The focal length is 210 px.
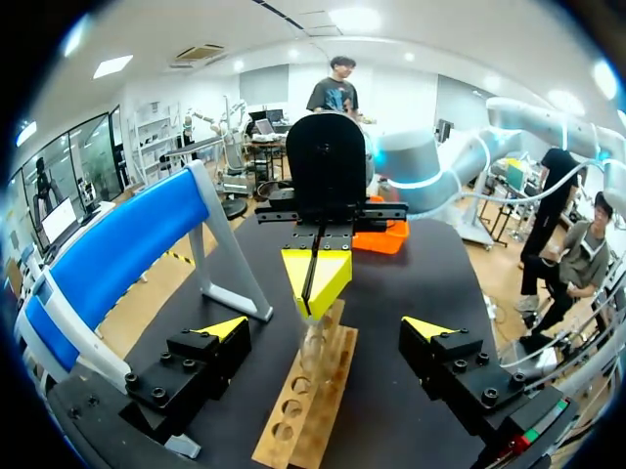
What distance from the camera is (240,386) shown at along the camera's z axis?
0.793 feet

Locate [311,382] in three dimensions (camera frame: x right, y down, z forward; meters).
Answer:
(-0.013, 0.150, 0.190)

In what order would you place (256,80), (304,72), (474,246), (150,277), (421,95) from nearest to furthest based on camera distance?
(150,277), (474,246), (421,95), (304,72), (256,80)

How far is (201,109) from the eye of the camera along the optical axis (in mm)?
3648

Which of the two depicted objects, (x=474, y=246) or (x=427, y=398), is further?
(x=474, y=246)

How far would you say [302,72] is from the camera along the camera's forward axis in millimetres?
3947

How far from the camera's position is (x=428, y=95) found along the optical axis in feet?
11.389

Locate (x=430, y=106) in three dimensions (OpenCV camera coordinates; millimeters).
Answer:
(2555, -3273, 3641)

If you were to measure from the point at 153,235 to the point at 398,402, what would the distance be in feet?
1.250

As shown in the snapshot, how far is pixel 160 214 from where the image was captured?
16.8cm

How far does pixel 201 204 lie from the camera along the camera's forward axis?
0.221 meters

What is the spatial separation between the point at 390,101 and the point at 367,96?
56.4 centimetres

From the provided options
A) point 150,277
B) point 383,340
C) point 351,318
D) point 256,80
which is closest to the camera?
point 383,340

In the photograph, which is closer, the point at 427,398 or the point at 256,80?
the point at 427,398

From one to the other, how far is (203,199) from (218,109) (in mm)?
5939

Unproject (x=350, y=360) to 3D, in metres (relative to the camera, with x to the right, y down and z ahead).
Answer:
(0.042, 0.177, 0.281)

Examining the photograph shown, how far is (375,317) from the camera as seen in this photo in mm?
360

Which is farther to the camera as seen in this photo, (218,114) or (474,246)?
(218,114)

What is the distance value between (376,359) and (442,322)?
160 millimetres

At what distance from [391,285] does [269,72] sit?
6.249 meters

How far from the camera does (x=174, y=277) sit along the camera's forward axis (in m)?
1.400

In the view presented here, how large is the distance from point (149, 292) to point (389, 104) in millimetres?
5448

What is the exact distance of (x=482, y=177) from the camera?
67.28 inches
